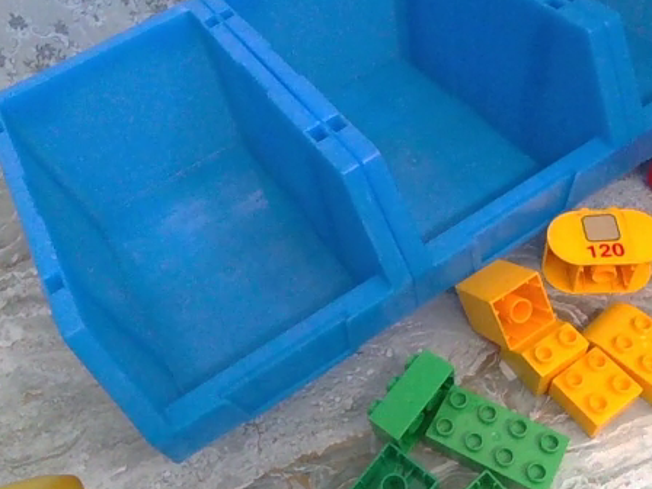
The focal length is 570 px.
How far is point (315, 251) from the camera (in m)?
0.384
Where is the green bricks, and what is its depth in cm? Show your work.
Location: (494, 438)
Edges: (440, 407), (556, 471)
Apparent span = sqrt((556 - 440)^2 + (471 - 407)^2) = 132 px
Physical span: about 6.3 cm
Depth = focal length * physical span / apparent span = 570 * 6.3 / 132 = 27.2 cm
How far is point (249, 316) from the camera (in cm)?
36.2
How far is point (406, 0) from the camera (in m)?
0.427
